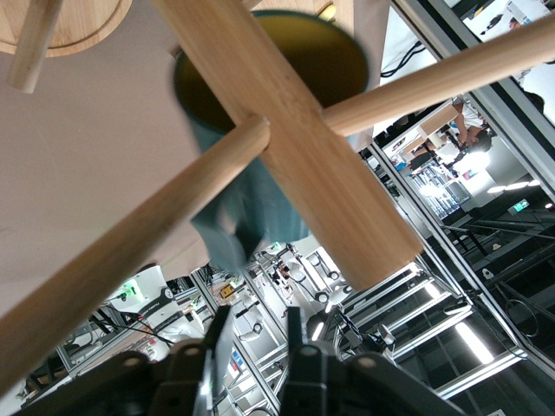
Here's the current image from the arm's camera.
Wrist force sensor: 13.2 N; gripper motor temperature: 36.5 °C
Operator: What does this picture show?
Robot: It shows a tilted close-up, from a gripper's camera, of a wooden peg rack and a teal mug in a room full of metal frames and equipment.
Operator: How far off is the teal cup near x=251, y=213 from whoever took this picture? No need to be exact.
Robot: 126 millimeters.
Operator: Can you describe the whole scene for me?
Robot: A wooden rack with round pegs fills the foreground, with a teal mug right behind it and a plain brownish surface to the left. Black gripper fingers show at the bottom edge. Beyond them is a workspace with metal frames, white robotic equipment, bright ceiling lights and a few people in the distance.
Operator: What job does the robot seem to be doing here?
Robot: Handling a mug at a wooden rack
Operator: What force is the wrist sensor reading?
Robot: The wrist force sensor reads 13.2 N.
